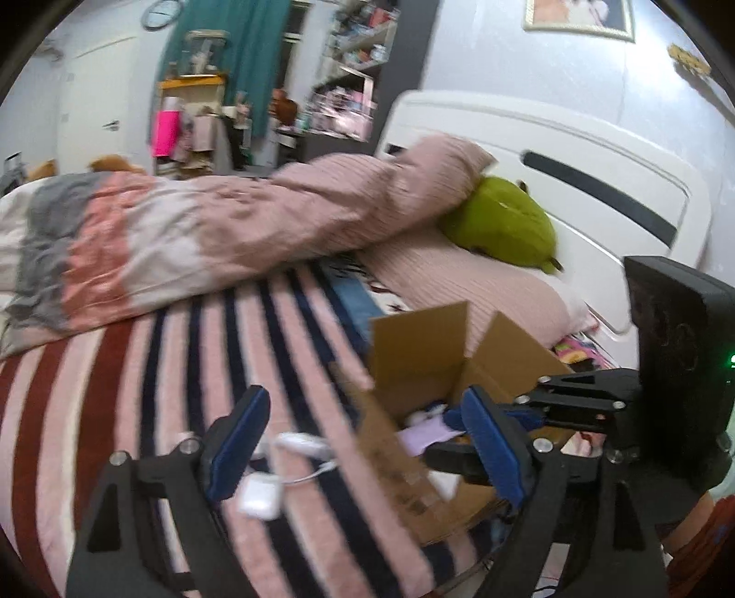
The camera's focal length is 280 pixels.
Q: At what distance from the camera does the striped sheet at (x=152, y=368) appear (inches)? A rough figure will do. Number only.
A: 13
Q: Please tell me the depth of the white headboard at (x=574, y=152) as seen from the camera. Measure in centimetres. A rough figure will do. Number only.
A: 54
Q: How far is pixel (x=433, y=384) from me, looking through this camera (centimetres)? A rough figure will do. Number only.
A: 32
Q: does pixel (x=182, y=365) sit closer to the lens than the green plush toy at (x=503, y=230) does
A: Yes
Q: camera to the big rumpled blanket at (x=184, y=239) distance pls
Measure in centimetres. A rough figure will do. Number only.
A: 43
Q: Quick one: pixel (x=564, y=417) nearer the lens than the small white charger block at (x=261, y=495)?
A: Yes
